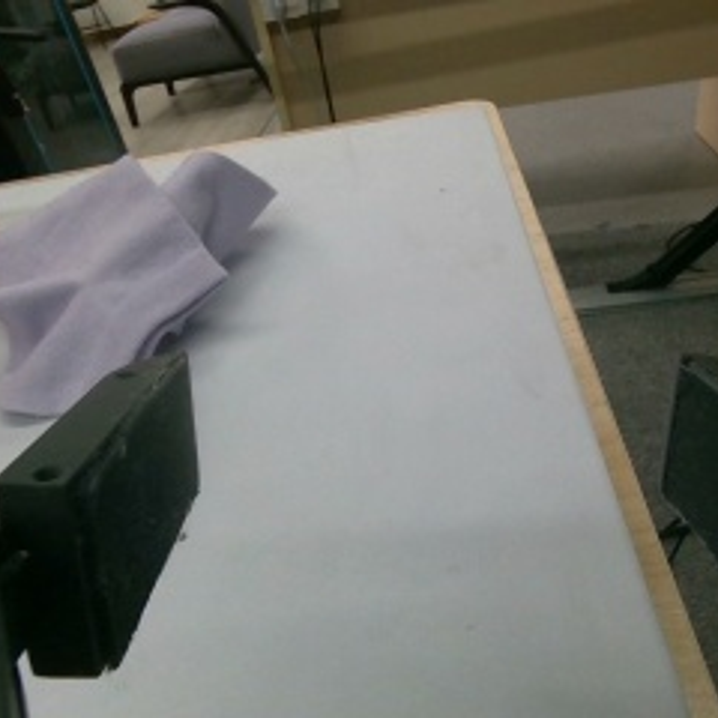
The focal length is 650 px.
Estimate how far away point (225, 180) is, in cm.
27.7
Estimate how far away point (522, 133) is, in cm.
229.1
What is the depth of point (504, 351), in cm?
21.2
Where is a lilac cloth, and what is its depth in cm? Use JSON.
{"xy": [103, 270], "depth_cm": 24.3}
